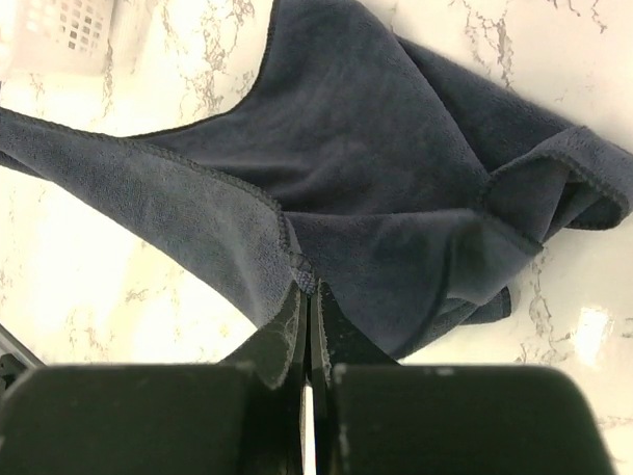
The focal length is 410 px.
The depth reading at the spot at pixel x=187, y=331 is 0.386 metres.
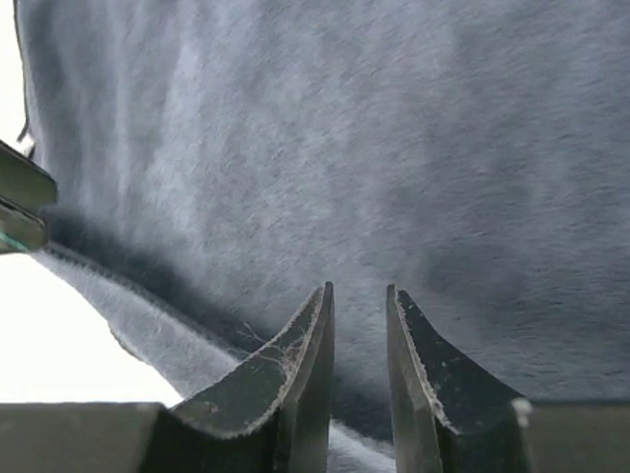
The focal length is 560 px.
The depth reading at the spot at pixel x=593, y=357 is 0.135 metres.
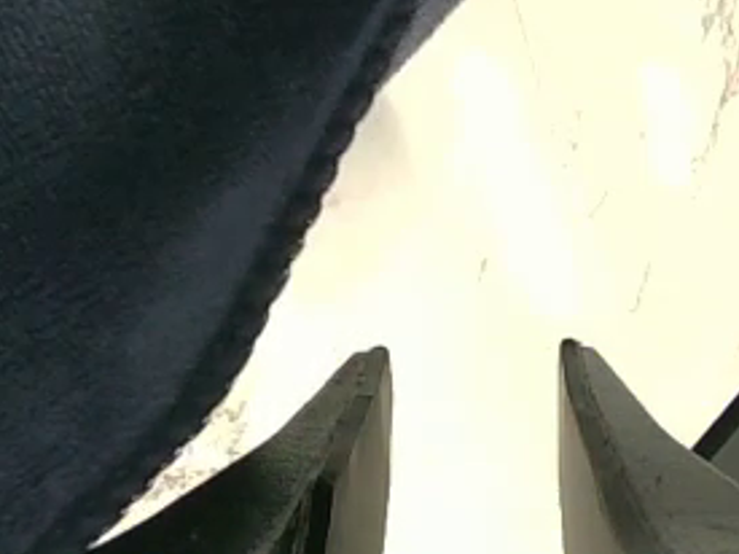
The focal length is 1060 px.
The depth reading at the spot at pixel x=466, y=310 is 0.213 metres.
